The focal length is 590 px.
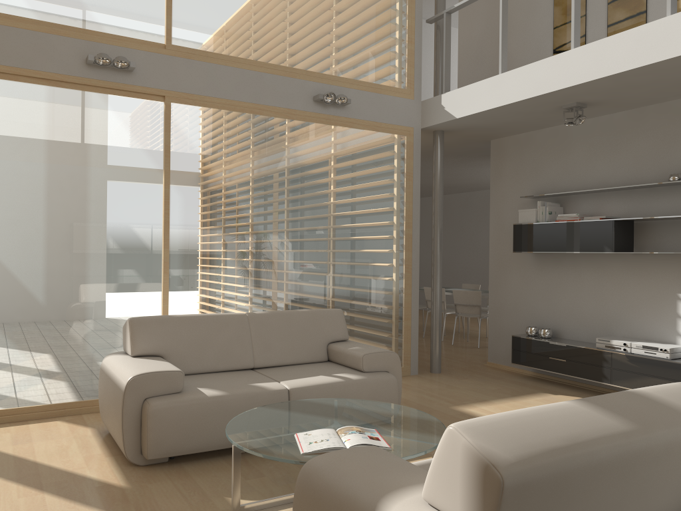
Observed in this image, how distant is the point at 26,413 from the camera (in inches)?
180

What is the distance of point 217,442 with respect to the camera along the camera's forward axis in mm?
3683

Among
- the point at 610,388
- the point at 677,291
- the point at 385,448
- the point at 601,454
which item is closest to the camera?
the point at 601,454

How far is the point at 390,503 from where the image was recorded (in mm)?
1761

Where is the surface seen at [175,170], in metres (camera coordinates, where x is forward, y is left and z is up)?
(5.10, 1.43, 0.73)

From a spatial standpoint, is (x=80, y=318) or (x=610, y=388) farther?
(x=610, y=388)

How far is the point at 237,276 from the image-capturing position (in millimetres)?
5403

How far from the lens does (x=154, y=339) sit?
13.7 feet

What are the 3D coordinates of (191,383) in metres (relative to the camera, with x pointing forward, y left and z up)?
(3.97, 1.00, -0.86)

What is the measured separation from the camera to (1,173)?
4.46 metres

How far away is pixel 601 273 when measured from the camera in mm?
5781

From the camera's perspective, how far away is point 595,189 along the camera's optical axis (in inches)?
221

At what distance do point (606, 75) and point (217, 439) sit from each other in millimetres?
3872

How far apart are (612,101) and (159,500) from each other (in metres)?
4.80

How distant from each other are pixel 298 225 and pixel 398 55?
219cm

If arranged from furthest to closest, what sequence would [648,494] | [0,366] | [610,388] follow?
[610,388] → [0,366] → [648,494]

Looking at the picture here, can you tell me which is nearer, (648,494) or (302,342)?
(648,494)

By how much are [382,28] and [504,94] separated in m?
1.60

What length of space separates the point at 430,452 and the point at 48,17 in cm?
429

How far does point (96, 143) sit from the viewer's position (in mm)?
4803

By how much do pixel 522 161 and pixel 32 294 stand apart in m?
5.09

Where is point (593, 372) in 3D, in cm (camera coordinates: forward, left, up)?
(551, -236, -109)
